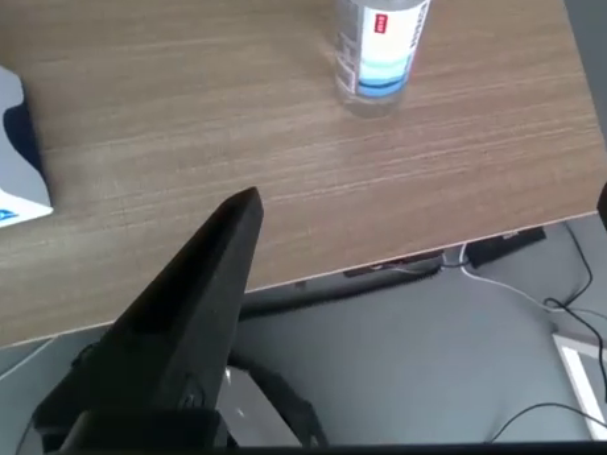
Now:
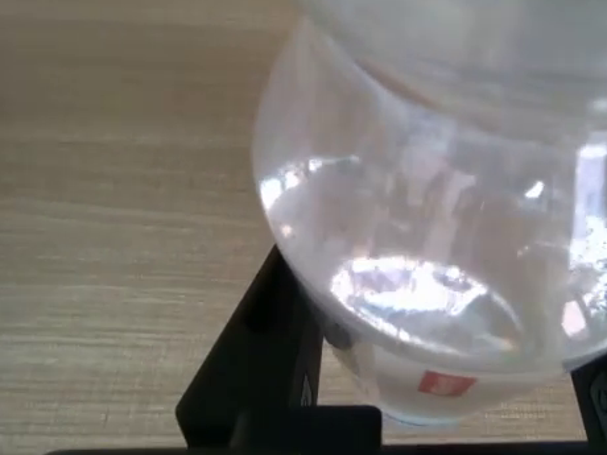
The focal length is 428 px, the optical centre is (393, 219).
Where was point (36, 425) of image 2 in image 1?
[180, 175]
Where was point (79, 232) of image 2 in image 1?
[144, 59]
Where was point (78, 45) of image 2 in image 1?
out of view
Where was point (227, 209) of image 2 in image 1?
[241, 23]
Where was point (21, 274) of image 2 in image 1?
[120, 94]
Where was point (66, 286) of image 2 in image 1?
[154, 96]
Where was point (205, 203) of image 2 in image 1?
[223, 22]
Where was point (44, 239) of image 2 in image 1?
[121, 68]
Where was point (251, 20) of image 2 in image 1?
out of view
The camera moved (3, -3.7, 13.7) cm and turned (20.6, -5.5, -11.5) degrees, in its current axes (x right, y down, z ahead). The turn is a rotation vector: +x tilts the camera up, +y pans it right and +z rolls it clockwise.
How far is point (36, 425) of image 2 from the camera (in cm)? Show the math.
In image 1: (180, 175)
Lens distortion: small
Corrected for the turn = (180, 175) rotated by (-20.6, 5.5, 11.5) degrees = (224, 292)
Disparity in x = 224 - 36 = 188 px
Pixels from centre = 224 - 393 = -169 px
Depth = (focal length · move right - pixels from centre · move ahead) / disparity = (428 · 3 - (-169) · 13.7) / 188 = (1284 - (-2315.3)) / 188 = 3599.3 / 188 = 19.1 cm
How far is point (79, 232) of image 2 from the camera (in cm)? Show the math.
In image 1: (144, 59)
Lens distortion: small
Corrected for the turn = (144, 59) rotated by (-20.6, 5.5, 11.5) degrees = (230, 186)
Disparity in x = 230 - 79 = 151 px
Pixels from centre = 230 - 393 = -163 px
Depth = (focal length · move right - pixels from centre · move ahead) / disparity = (428 · 3 - (-163) · 13.7) / 151 = (1284 - (-2233.1)) / 151 = 3517.1 / 151 = 23.3 cm
